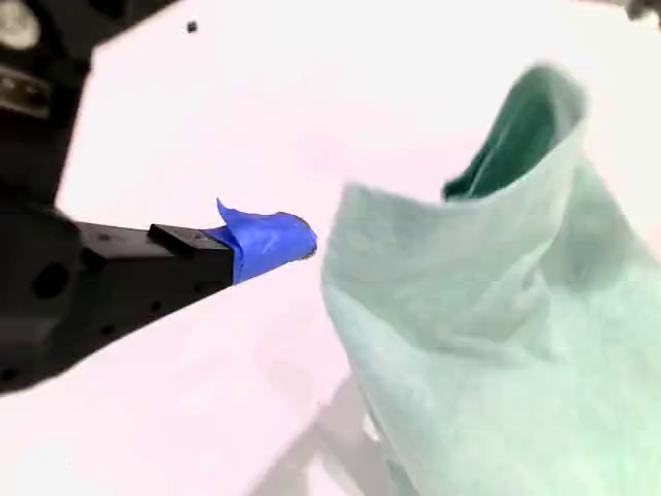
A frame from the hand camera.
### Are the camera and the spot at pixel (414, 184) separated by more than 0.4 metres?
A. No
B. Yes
A

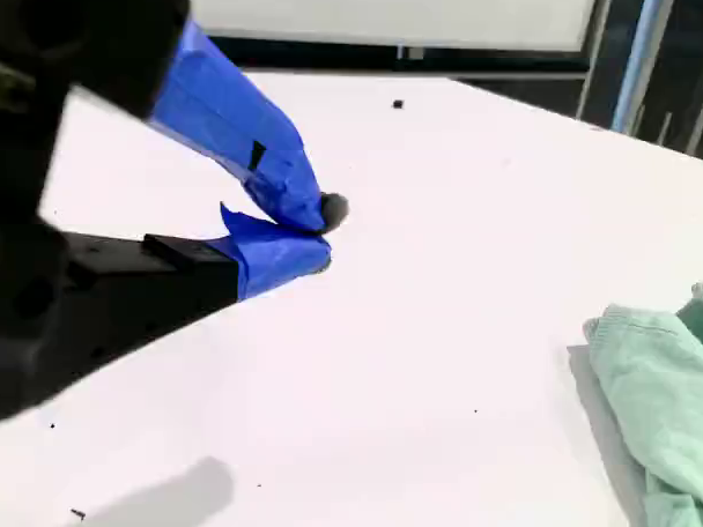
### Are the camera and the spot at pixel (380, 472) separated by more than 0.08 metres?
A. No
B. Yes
B

